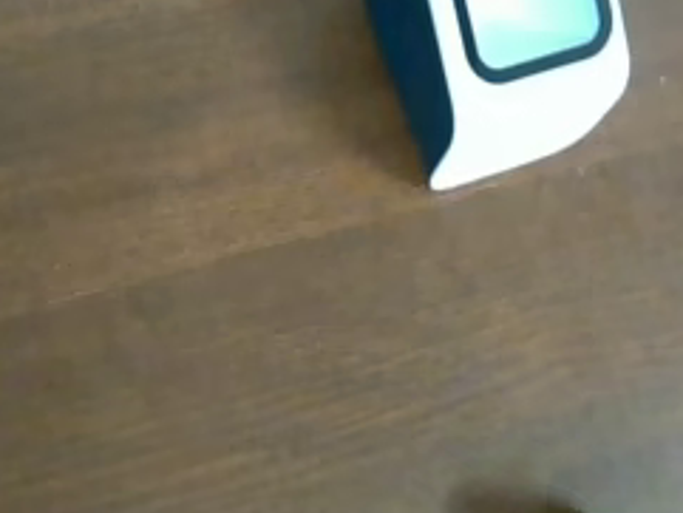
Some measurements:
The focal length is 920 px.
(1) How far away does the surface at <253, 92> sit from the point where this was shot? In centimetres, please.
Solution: 42.7cm.
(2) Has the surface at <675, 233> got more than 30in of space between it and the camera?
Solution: No.
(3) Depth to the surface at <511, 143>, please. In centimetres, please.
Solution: 42.3cm.
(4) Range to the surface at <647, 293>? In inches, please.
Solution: 18.2in.
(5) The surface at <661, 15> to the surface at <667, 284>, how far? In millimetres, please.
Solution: 146mm.
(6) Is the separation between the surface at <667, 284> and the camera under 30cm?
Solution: No.
